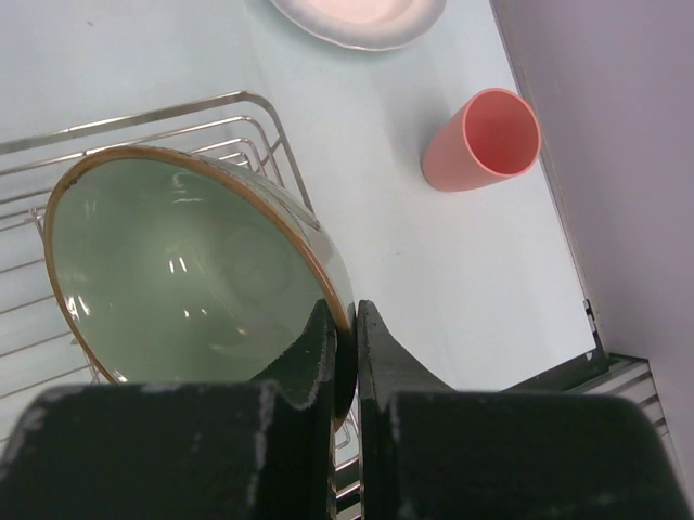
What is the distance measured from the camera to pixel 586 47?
460mm

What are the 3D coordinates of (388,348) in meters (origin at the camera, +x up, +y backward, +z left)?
(-0.020, -0.099, -0.009)

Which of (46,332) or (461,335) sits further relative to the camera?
(461,335)

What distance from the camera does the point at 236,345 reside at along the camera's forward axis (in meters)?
0.179

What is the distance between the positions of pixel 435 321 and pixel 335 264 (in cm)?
32.4

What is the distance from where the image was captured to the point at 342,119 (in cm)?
42.9

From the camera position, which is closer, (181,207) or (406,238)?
(181,207)

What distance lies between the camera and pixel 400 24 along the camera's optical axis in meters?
0.423

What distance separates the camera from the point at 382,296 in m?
0.426

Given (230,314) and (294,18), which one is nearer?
(230,314)

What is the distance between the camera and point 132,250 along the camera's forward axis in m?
0.163

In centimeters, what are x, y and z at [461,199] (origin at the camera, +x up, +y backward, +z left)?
(6.9, -46.1, -11.9)

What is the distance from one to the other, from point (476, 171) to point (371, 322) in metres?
0.278

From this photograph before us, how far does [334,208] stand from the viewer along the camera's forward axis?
0.419 m

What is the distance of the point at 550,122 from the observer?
52.6 cm

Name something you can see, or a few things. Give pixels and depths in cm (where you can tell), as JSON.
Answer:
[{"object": "rectangular silver wire dish rack", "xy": [164, 112]}, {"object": "pale table", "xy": [455, 282], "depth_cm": 45.1}, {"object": "pink tumbler", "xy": [483, 141], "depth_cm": 42.5}, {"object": "round white plate", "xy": [358, 16], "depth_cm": 43.4}]

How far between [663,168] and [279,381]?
496 millimetres

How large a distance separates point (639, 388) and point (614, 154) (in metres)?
0.281
